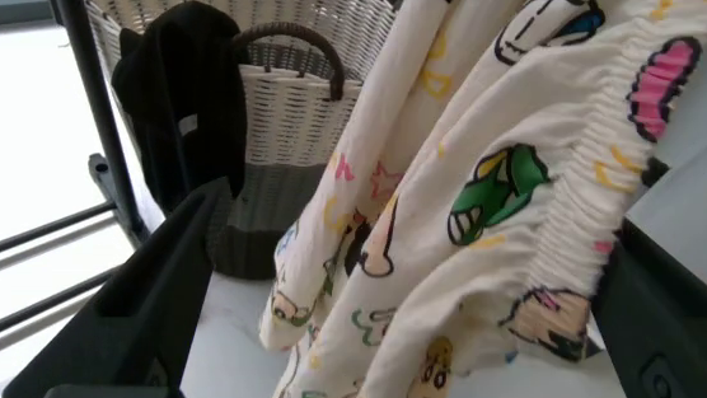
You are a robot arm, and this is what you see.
Depth estimate for the spot at column 10, row 10, please. Reply in plain English.
Around 0.999 m.

What's the camera's distance to the spot at column 483, row 383? Reply in plain English.
0.790 m from the camera.

Camera-to-spot at column 251, row 165 range? Reply in plain English.
Depth: 0.554 m.

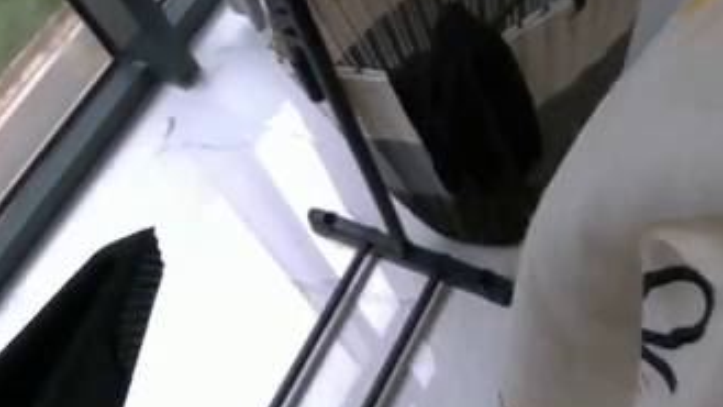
Depth estimate for the spot at column 174, row 293, please. Reply in plain English.
Around 1.297 m.

What's the camera's distance to the spot at column 521, row 34? Reply in plain English.
0.838 m from the camera.

Camera-to-spot at column 436, row 115 range? Reply in plain English.
Depth: 0.841 m.

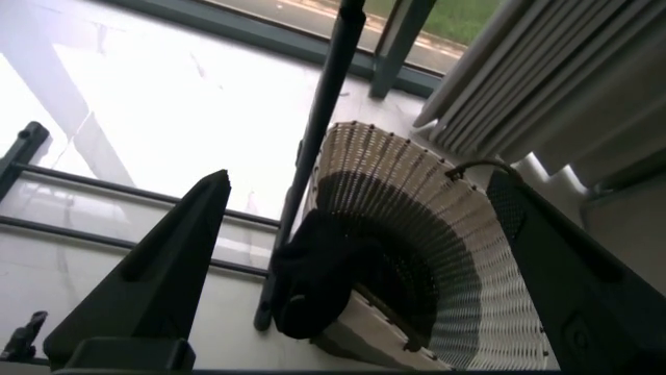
Depth estimate for the spot at column 43, row 85, please. Reply in plain English.
Around 0.955 m.

What's the camera's distance to the spot at column 444, row 251? Reply in plain English.
0.783 m from the camera.

Camera-to-spot at column 291, row 215 range? Reply in plain English.
Depth: 0.685 m.

